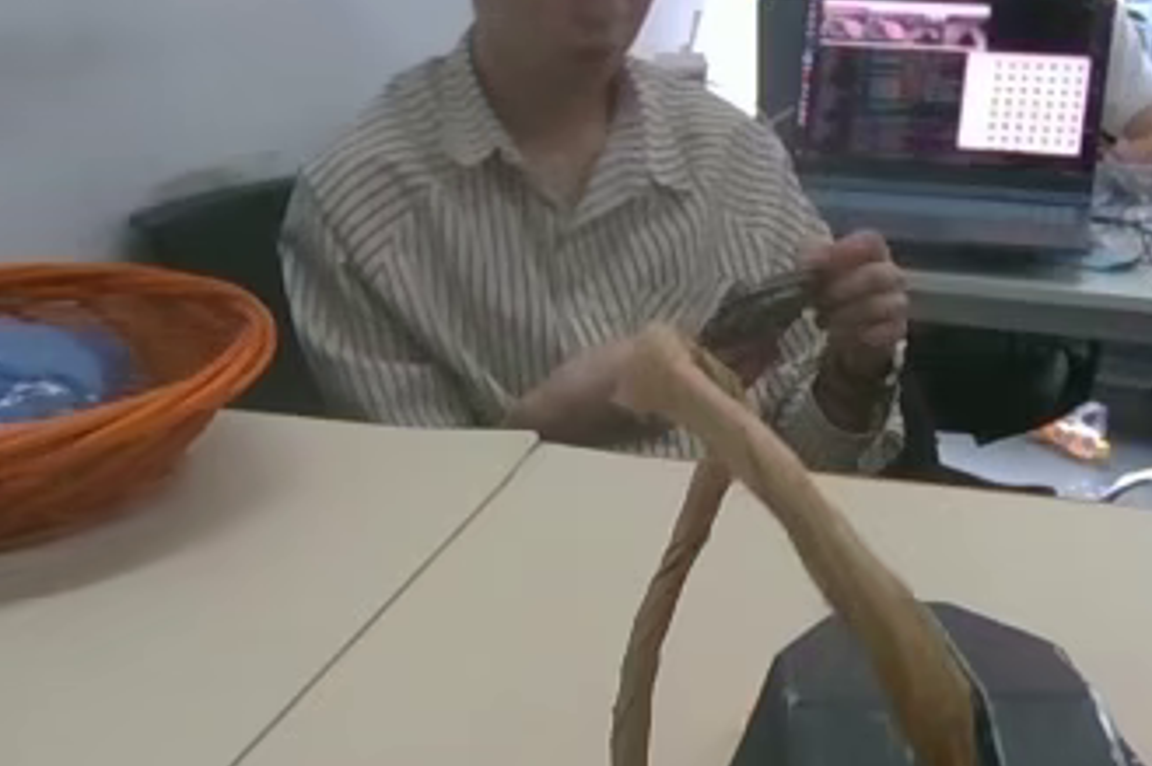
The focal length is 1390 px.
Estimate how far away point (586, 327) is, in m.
1.005
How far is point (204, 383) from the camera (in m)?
0.704
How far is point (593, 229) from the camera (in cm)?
99.7
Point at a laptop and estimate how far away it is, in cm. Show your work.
Pixel: (950, 113)
Edges: (799, 104), (1096, 125)
Apparent span = √((1096 - 799)² + (125 - 104)²) = 298 px
Real span ≈ 28.8 cm
Depth = focal length · real span / apparent span = 1390 · 28.8 / 298 = 134.3 cm
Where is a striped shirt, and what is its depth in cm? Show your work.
Pixel: (446, 281)
Edges: (450, 58), (591, 344)
Apparent span = √((591 - 450)² + (344 - 58)²) = 319 px
Real span ≈ 22.4 cm
Depth = focal length · real span / apparent span = 1390 · 22.4 / 319 = 97.6 cm
